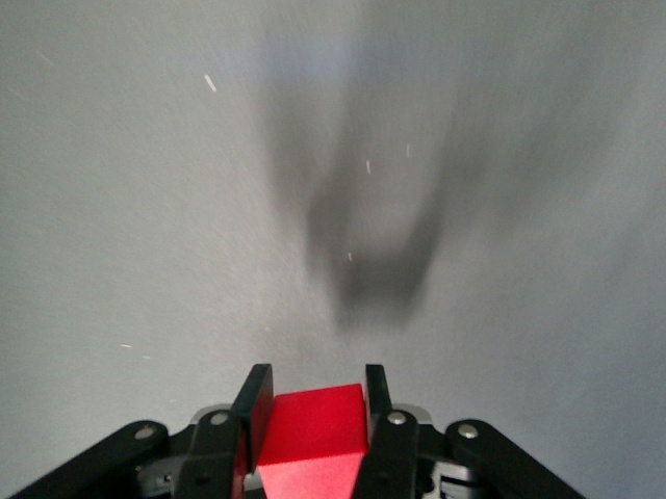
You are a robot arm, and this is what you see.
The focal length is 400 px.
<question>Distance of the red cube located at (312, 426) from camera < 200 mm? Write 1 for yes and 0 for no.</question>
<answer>1</answer>
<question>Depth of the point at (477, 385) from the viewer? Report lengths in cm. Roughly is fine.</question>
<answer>21</answer>
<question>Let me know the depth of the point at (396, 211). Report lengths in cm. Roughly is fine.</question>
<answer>17</answer>
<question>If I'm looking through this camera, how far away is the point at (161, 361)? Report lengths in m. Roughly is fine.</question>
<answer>0.21</answer>
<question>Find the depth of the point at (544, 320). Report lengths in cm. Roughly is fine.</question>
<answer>19</answer>
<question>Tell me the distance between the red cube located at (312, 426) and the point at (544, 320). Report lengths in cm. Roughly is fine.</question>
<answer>13</answer>
